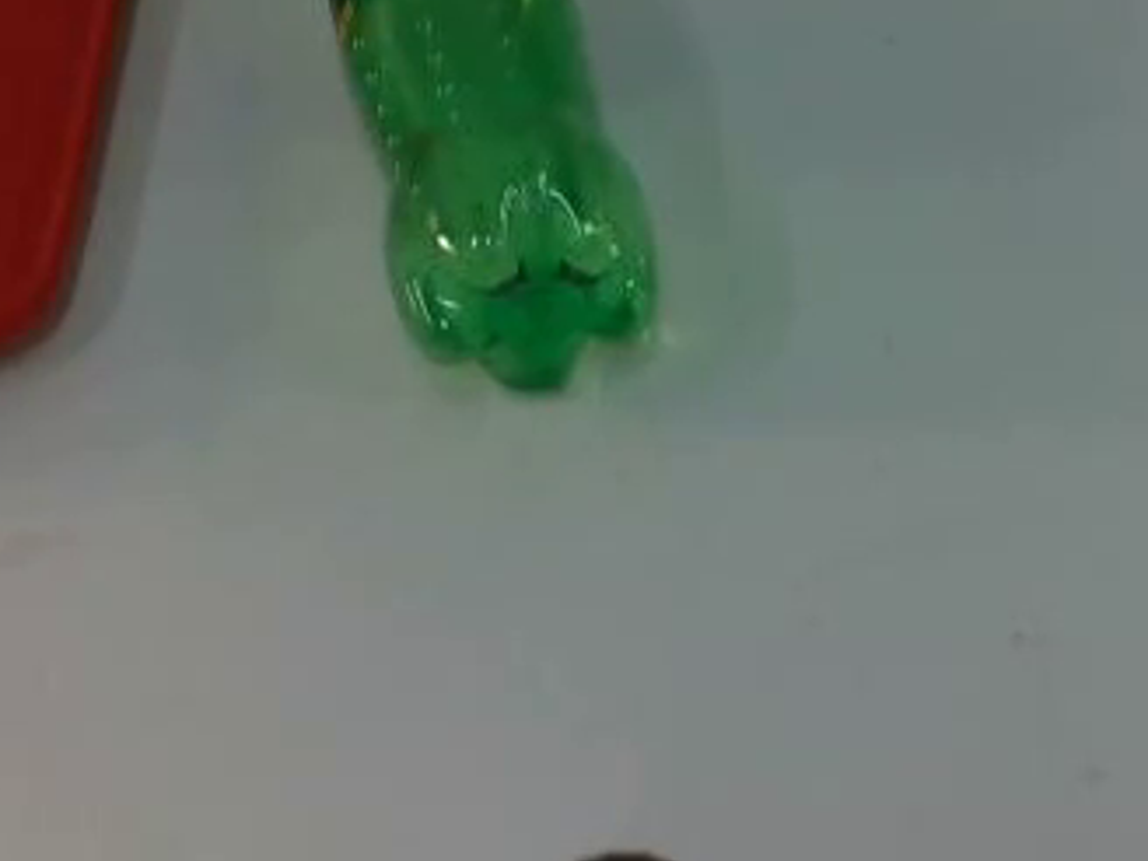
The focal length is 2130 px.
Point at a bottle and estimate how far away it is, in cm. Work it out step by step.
Position in the image: (516, 208)
Opposite edges: (347, 69), (575, 18)
Size in pixels = sqrt((575 - 347)^2 + (69 - 18)^2) = 234 px
Physical size: about 5.7 cm
Distance = focal length * physical size / size in pixels = 2130 * 5.7 / 234 = 51.9 cm
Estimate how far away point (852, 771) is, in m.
0.438
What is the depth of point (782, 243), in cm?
53.5
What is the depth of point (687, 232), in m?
0.538
